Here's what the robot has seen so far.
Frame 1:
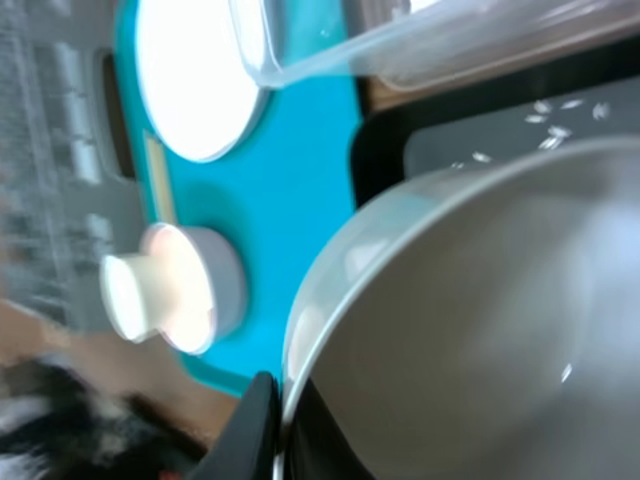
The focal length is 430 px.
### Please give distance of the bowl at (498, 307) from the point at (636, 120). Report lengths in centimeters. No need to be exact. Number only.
11

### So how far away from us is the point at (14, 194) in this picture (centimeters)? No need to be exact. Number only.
73

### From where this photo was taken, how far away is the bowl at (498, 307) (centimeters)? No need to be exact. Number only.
14

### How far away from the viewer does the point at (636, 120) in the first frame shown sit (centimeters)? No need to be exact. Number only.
19

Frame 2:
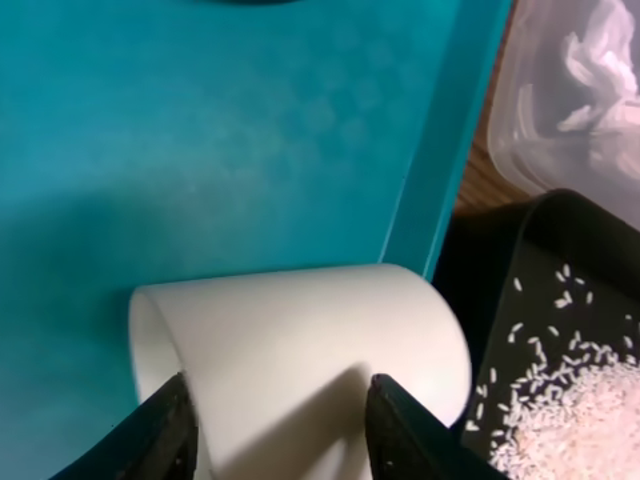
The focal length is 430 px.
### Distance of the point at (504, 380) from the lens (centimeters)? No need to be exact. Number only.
21

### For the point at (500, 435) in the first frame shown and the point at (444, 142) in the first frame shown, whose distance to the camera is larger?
point at (444, 142) in the first frame shown

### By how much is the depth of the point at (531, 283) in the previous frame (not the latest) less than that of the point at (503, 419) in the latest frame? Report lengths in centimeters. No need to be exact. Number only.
8

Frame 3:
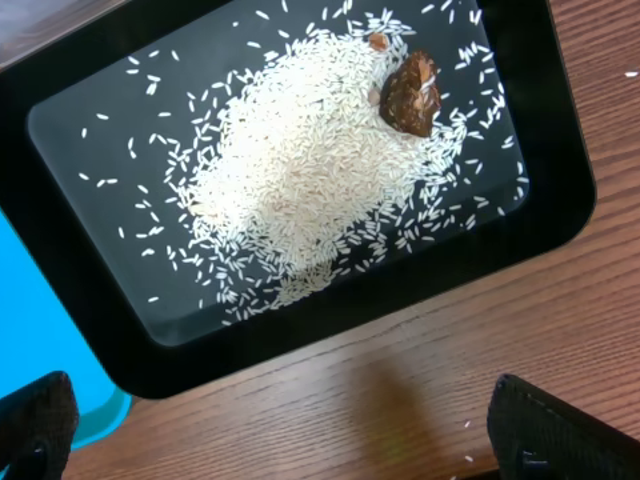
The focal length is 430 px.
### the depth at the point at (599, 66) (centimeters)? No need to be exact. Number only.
24

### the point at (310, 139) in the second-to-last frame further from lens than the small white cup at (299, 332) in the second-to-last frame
Yes

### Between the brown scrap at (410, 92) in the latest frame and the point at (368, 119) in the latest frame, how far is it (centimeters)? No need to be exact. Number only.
3

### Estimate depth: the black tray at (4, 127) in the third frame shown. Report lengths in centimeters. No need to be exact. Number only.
21

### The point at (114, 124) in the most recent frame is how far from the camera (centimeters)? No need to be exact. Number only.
23

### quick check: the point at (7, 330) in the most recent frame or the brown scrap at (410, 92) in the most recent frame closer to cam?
brown scrap at (410, 92) in the most recent frame

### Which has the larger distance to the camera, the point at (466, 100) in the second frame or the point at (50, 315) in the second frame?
point at (466, 100) in the second frame

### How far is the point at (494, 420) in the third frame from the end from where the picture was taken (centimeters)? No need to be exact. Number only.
14

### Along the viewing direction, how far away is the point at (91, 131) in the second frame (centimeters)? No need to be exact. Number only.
13

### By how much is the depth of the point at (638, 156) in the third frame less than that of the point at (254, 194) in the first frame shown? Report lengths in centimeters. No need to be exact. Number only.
10

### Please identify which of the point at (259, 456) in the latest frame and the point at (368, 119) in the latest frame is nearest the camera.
point at (368, 119) in the latest frame

